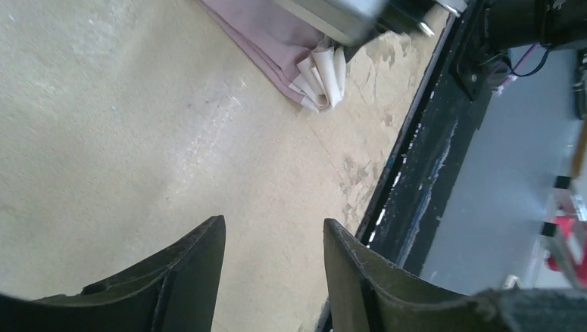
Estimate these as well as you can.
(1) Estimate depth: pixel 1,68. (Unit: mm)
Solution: about 153mm
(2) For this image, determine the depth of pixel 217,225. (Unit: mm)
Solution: about 132mm
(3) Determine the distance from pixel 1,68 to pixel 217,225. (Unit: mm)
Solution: about 131mm
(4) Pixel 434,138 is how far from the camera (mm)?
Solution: about 392mm
